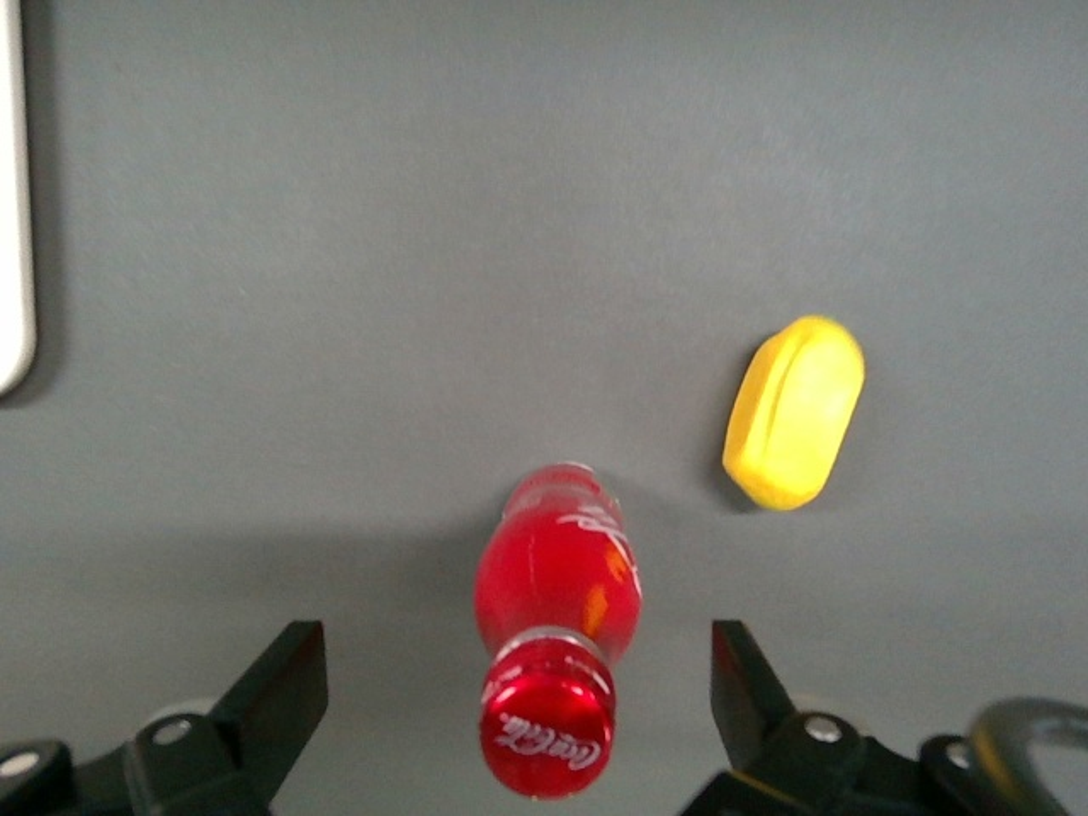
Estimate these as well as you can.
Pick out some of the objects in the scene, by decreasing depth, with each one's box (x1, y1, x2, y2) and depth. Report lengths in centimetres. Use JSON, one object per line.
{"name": "yellow plastic object", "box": [722, 316, 864, 510], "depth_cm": 27.2}
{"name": "red soda bottle", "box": [476, 462, 641, 799], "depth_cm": 17.1}

